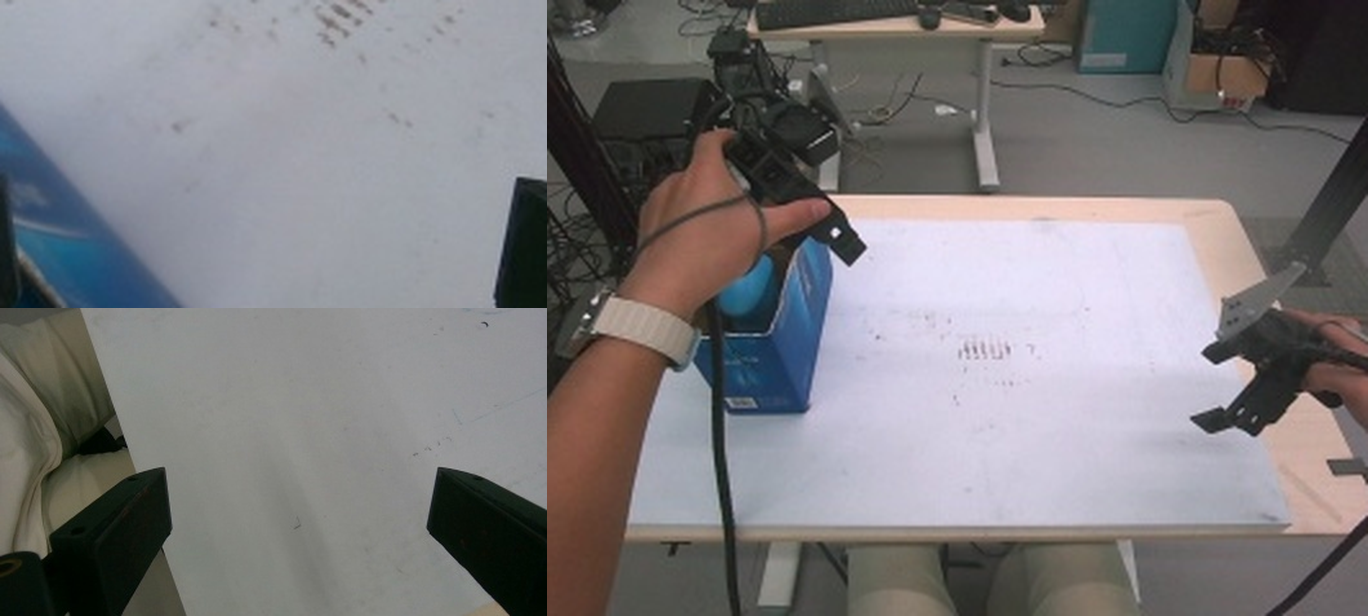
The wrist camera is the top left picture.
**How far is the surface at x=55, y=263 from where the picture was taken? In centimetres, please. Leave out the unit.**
22.5

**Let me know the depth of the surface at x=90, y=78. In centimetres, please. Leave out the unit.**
37.8

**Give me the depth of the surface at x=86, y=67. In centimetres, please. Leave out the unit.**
37.9

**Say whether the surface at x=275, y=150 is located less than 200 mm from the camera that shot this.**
Nope.

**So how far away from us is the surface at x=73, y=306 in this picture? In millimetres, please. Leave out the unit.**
208

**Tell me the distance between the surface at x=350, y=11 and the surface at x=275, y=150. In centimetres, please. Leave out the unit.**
11.0

